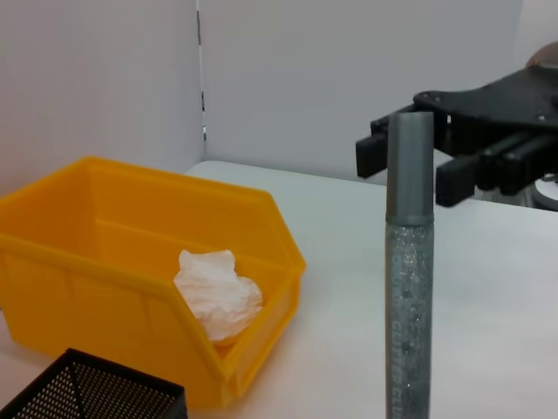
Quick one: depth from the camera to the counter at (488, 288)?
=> 0.519 metres
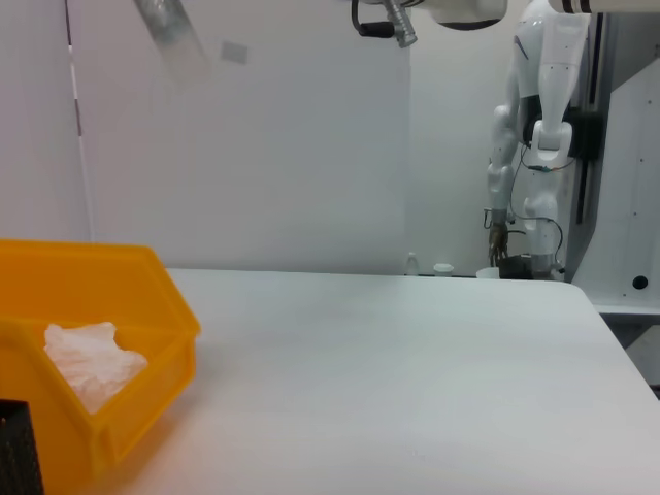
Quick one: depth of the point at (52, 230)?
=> 0.733 metres
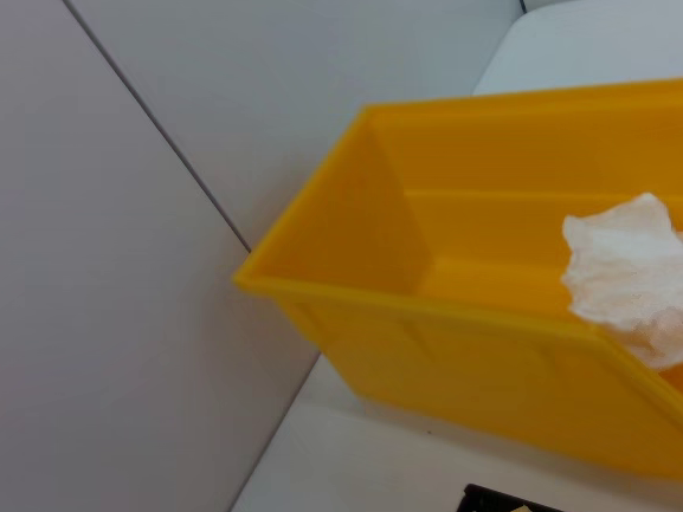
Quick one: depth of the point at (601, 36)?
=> 0.589 metres
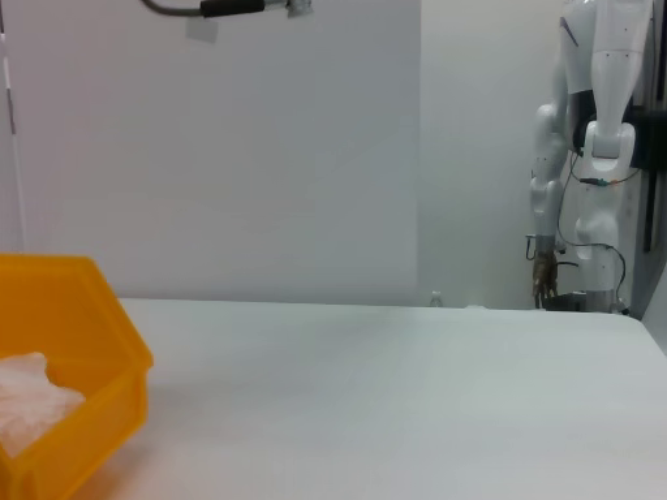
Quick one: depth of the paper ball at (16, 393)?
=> 0.426 metres
